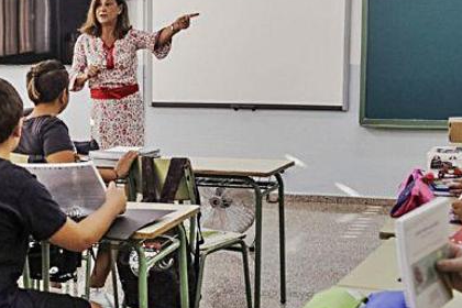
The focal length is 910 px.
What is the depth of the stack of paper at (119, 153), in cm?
431.6
